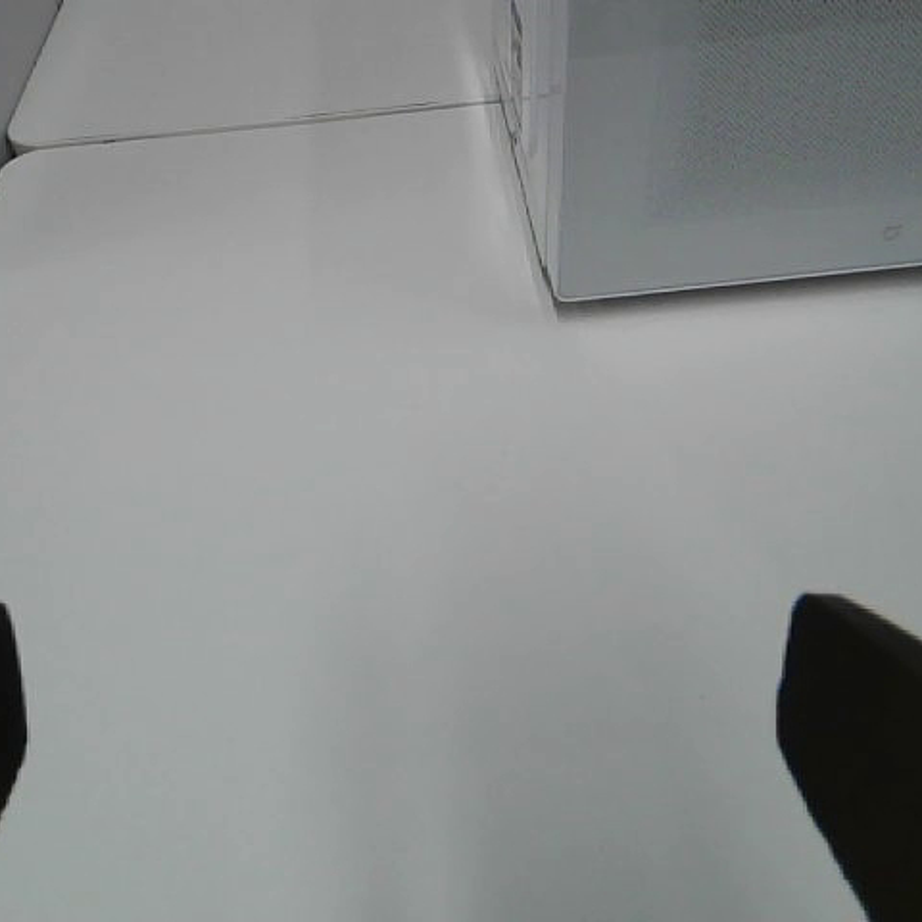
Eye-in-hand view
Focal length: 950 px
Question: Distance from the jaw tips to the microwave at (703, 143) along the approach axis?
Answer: 0.372m.

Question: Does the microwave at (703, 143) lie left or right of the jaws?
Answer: I'd say right.

